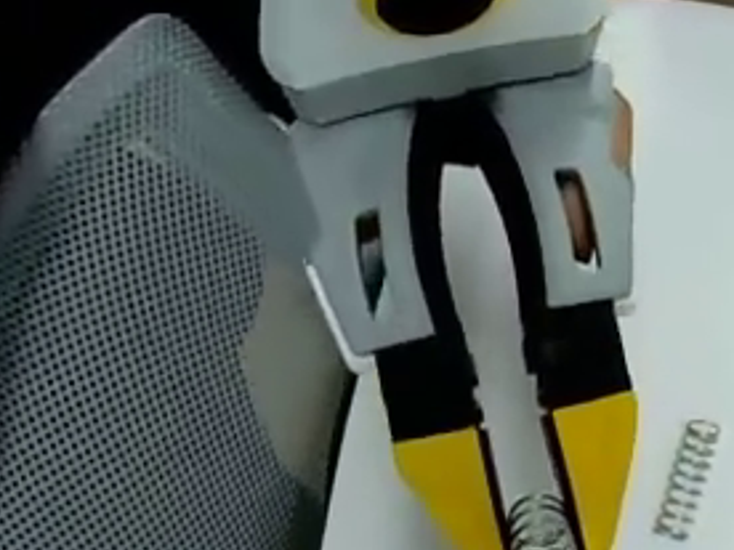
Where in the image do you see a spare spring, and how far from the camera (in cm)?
(690, 479), 19.3 cm

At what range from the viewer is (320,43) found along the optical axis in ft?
0.340

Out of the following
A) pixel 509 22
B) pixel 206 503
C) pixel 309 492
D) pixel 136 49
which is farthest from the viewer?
pixel 309 492

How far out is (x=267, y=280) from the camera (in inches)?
10.12

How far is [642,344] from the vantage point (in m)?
0.236

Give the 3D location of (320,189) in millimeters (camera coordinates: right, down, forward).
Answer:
(-12, -21, 141)

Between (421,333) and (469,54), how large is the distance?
6.5cm

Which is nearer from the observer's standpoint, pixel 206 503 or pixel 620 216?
pixel 620 216

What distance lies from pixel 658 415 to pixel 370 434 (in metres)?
0.131

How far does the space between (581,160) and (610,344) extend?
0.046 m

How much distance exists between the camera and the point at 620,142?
134mm

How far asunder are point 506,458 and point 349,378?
9.3 cm

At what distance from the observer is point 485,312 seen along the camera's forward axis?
10.57 inches

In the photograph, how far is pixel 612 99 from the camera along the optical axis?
0.131 metres

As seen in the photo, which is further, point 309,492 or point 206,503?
point 309,492

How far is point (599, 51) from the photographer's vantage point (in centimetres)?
36.2

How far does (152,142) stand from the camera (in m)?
0.210

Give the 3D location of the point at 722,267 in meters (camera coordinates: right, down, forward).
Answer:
(0.177, -0.009, 0.246)
